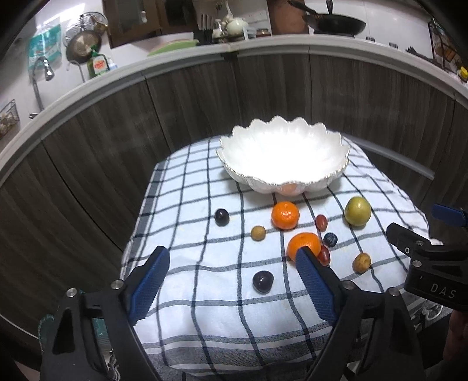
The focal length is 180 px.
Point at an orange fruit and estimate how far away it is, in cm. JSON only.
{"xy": [285, 213], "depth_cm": 25.7}
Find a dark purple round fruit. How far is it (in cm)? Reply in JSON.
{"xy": [221, 216], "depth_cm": 29.2}
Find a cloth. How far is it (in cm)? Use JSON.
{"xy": [207, 323], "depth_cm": 18.1}
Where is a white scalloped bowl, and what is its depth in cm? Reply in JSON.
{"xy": [293, 158], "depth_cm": 40.6}
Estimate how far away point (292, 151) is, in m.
0.426
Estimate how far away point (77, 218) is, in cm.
43.9
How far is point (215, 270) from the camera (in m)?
0.238
